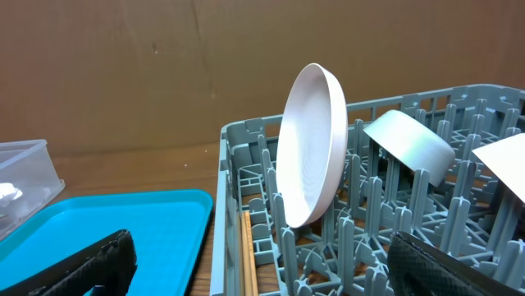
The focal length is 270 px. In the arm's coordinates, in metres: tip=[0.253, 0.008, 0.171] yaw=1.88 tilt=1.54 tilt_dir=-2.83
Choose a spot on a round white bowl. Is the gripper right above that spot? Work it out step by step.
Round white bowl: at (422, 150)
Going straight down, the gripper lands: below the picture
Error right in the picture ≈ 0.176 m
Error up in the picture ≈ 0.202 m
Picture right, in the arm's axes = (cos(yaw), sin(yaw)) = (cos(1.88), sin(1.88)) = (-0.304, 0.953)
Picture up, in the arm's axes = (-sin(yaw), cos(yaw)) = (-0.953, -0.304)
Move = error right × picture right + error up × picture up = 0.176 × (-0.304, 0.953) + 0.202 × (-0.953, -0.304) = (-0.246, 0.106) m
New position = tip + move = (0.253, 0.008) + (-0.246, 0.106) = (0.007, 0.114) m
Length of the move = √((-0.246)² + 0.106²) = 0.268 m
Lined up (within 0.02 m)? 0.268 ≥ 0.02, so no
